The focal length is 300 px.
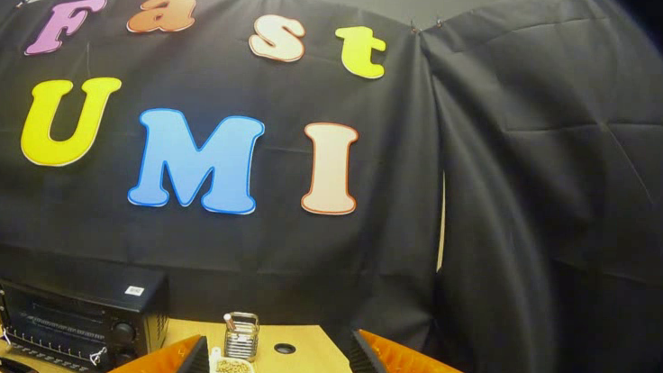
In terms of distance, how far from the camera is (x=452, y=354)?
727mm

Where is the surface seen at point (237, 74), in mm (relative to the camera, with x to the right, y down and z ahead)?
(-248, -369, 730)

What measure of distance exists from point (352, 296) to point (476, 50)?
106.1cm

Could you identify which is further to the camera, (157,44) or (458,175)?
(458,175)

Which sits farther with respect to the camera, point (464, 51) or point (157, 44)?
point (464, 51)

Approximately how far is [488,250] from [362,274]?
401mm

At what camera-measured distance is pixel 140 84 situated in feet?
2.055

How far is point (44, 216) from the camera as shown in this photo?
49.3cm

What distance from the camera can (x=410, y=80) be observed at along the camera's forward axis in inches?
37.78

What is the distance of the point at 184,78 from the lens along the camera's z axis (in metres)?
0.674

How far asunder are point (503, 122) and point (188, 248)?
3.300 ft

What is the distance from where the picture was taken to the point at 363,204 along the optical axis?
2.710 ft

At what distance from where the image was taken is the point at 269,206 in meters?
0.729

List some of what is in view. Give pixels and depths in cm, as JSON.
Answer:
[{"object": "electric oven", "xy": [82, 319], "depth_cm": 28.3}]

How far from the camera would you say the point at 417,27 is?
42.14 inches

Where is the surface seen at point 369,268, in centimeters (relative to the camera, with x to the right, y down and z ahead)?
(12.3, 27.4, 83.5)

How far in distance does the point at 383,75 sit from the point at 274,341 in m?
0.990
